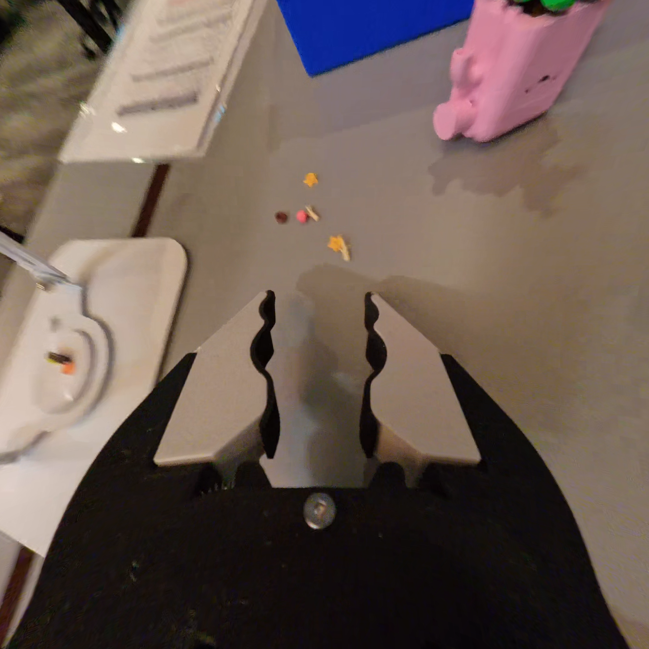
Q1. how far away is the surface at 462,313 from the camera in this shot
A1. roughly 138 mm

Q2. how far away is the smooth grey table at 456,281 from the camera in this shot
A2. roughly 143 mm

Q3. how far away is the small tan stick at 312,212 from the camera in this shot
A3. roughly 178 mm

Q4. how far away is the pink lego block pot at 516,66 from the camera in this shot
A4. roughly 115 mm

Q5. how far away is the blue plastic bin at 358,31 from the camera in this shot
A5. roughly 186 mm

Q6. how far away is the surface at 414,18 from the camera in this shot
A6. roughly 180 mm

